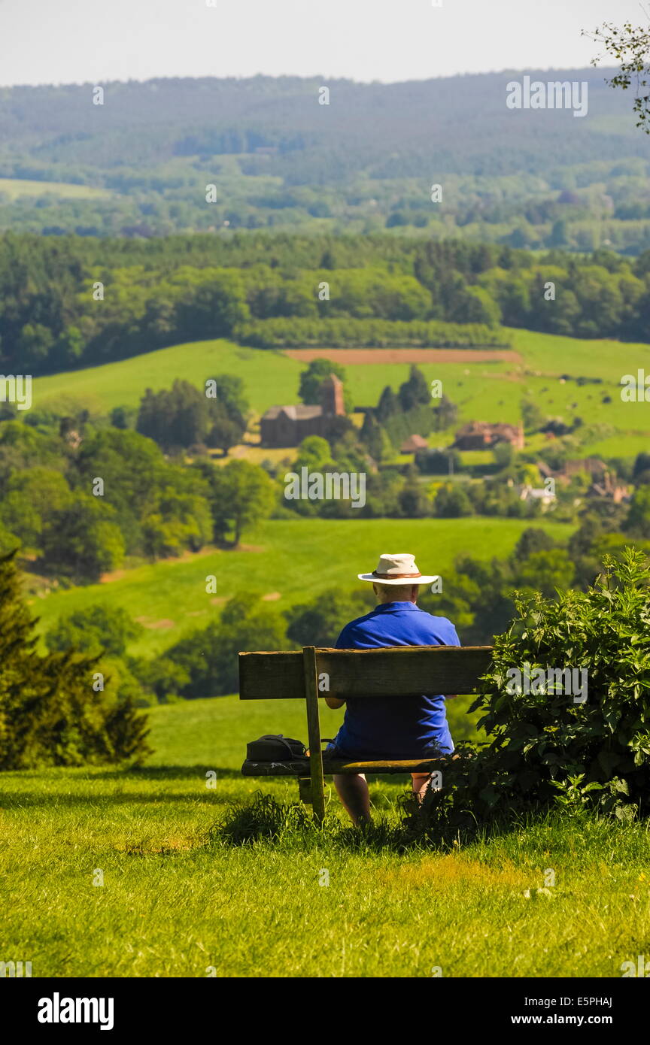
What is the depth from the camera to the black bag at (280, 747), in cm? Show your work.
Edges: (246, 748), (306, 748)
Actual span across the line of sight: about 33.6 cm
Span in the image = 306 - 246 = 60 px
Focal length: about 2620 px
Depth = focal length * actual span / span in the image = 2620 * 33.6 / 60 = 1467.2 cm
